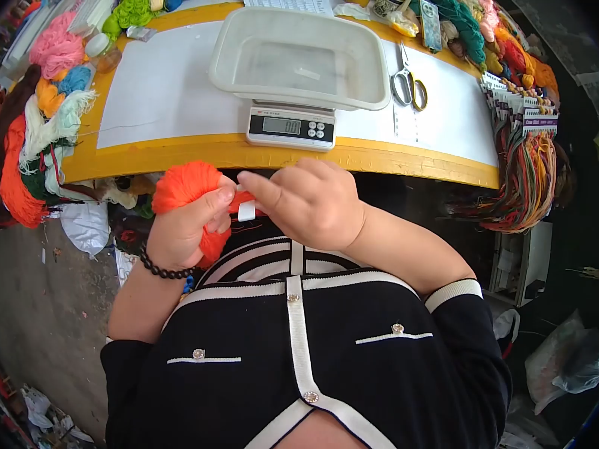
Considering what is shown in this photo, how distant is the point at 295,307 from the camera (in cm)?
22.1

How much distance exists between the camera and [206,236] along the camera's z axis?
236 mm

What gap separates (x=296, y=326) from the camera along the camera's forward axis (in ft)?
0.678

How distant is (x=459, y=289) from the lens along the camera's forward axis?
24.1 cm

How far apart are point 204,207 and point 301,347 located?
157 millimetres

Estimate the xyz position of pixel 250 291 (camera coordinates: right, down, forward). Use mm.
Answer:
(-53, 73, 242)

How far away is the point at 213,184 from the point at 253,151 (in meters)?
0.193

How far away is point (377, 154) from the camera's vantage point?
42.4 cm

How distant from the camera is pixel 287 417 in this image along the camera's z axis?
0.139 meters

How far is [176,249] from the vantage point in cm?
20.5

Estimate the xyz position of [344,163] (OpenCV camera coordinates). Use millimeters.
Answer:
(83, -113, 415)

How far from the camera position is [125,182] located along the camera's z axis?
0.575m

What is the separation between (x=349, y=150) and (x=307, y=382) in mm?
383

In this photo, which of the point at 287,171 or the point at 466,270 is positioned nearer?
the point at 287,171

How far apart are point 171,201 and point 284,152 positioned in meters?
0.243

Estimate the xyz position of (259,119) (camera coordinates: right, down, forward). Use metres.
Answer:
(-0.067, -0.180, 0.364)

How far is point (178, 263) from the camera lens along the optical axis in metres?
0.219

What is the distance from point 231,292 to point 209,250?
0.180ft

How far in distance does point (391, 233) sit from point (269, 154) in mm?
249

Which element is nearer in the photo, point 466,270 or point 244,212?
point 244,212
